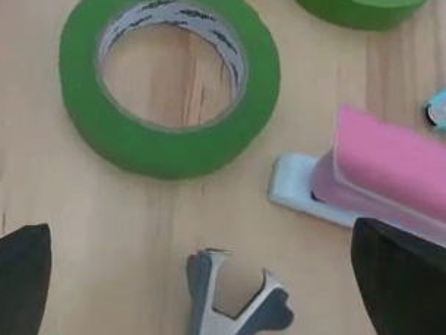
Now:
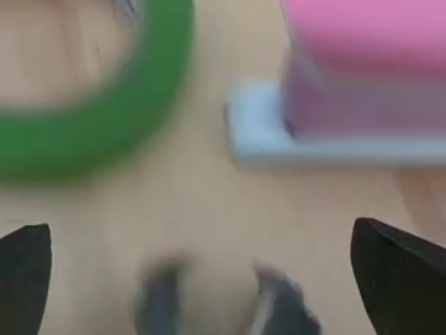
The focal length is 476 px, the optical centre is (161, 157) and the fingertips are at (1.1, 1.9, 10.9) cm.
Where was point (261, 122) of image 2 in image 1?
[296, 181]
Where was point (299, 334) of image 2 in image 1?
[278, 318]
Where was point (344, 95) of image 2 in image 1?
[353, 193]
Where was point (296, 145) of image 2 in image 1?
[313, 205]
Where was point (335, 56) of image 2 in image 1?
[355, 175]
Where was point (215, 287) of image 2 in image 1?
[234, 273]
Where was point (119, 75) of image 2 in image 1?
[214, 120]
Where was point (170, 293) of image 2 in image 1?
[209, 267]
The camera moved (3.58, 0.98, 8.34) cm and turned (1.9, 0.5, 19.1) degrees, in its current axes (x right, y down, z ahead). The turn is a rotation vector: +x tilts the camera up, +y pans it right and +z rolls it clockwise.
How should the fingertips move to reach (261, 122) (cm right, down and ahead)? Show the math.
In image 1: (296, 181)
Lens distortion: small
Without the rotation = (296, 181) rotated by (-1.9, -0.5, -19.1) degrees = (295, 152)
Disparity in x = 295 − 261 = 34 px
Pixels from centre = 295 − 161 = 134 px
Depth = (focal length × move right − pixels from centre × move ahead) ÷ disparity = (476 × 3.58 − 134 × 8.34) ÷ 34 = (1704.08 − 1117.56) ÷ 34 = 586.52 ÷ 34 = 17.3 cm
Right of the camera = (x − centre x) × depth ÷ focal length = (261 − 161) × 17.3 ÷ 476 = 3.6 cm
Down from the camera = (y − centre y) × depth ÷ focal length = (122 − 157) × 17.3 ÷ 476 = -1.3 cm
Offset = (right, down, depth) − fingertips = (3.6, -1.3, 17.3) − (1.1, 1.9, 10.9) = (2.5, -3.2, 6.4) cm
If I closed now, would that point be between the fingertips? no
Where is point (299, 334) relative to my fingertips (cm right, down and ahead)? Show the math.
In image 1: (278, 318)
Lens distortion: small
Without the rotation = (278, 318) rotated by (-1.9, -0.5, -19.1) degrees = (324, 288)
Disparity in y = 288 − 334 = -46 px
Pixels from centre = 288 − 157 = 131 px
Depth = (focal length × move down − pixels from centre × move ahead) ÷ disparity = (476 × 0.98 − 131 × 8.34) ÷ (-46) = (466.48 − 1092.54) ÷ (-46) = -626.06 ÷ (-46) = 13.6 cm
Right of the camera = (x − centre x) × depth ÷ focal length = (299 − 161) × 13.6 ÷ 476 = 3.9 cm
Down from the camera = (y − centre y) × depth ÷ focal length = (334 − 157) × 13.6 ÷ 476 = 5.1 cm
Offset = (right, down, depth) − fingertips = (3.9, 5.1, 13.6) − (1.1, 1.9, 10.9) = (2.8, 3.2, 2.7) cm
If I closed now, would that point be between the fingertips? no
